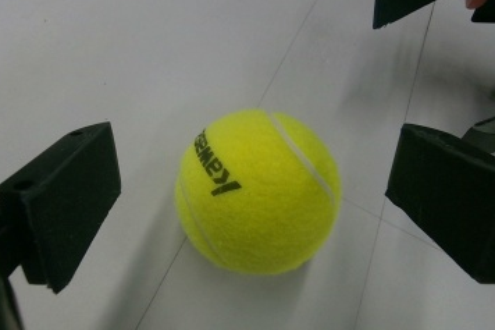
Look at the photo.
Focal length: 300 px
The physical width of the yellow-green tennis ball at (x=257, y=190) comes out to 6.0 cm.
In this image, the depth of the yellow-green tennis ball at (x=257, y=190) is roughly 9.5 cm.
